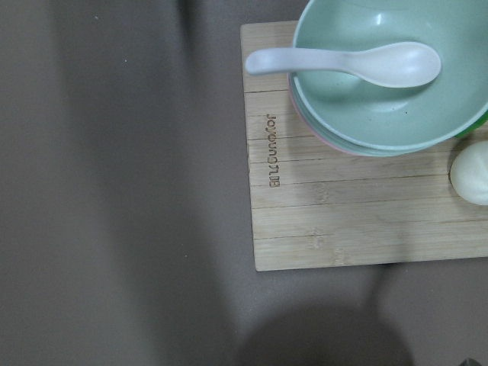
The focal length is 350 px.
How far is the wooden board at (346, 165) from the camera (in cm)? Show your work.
Real span ≈ 19.9 cm
Opposite edges: (249, 171), (453, 159)
Apparent span = √((453 − 249)² + (171 − 159)²) = 204 px
Distance from the camera = focal length × real span ÷ apparent span = 350 × 19.9 ÷ 204 = 34.1 cm
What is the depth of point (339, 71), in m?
0.252
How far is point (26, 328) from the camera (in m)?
0.375
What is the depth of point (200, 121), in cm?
35.4
